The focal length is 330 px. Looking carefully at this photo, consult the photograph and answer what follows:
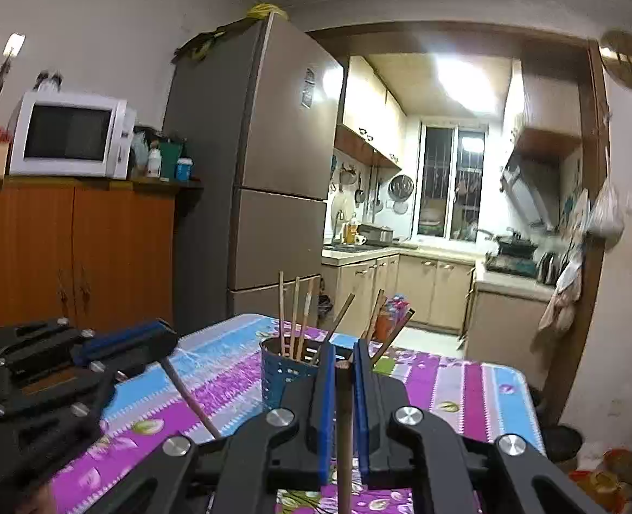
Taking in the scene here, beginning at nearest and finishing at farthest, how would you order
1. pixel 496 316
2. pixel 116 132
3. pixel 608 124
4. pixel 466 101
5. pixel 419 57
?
pixel 116 132 < pixel 608 124 < pixel 496 316 < pixel 419 57 < pixel 466 101

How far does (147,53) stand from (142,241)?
904mm

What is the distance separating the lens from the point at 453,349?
269.8 cm

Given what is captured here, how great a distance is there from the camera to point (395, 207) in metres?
3.66

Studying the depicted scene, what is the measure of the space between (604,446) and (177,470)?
2009mm

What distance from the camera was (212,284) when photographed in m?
1.17

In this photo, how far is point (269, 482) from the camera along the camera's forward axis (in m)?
0.06

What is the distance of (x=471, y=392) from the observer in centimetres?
56.8

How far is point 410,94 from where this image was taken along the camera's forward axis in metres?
2.90

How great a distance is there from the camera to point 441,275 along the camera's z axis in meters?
3.06

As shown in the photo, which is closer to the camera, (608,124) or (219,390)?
(219,390)

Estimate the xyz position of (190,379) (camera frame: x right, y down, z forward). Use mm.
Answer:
(-236, 221, 554)

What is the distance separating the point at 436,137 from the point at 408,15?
2.29 metres

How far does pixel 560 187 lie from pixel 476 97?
129.7cm

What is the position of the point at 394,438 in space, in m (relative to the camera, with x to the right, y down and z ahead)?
(0.019, 0.044, 0.071)

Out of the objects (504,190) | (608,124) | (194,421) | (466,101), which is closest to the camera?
(194,421)

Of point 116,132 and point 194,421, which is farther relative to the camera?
point 116,132

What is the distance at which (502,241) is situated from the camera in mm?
2095

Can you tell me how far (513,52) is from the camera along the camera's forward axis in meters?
1.31

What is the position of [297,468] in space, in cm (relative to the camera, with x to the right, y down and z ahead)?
(-0.5, 4.7, 6.3)

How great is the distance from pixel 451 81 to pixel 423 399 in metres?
2.74

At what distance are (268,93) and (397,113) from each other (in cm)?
246.2

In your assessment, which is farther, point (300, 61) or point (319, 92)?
point (319, 92)
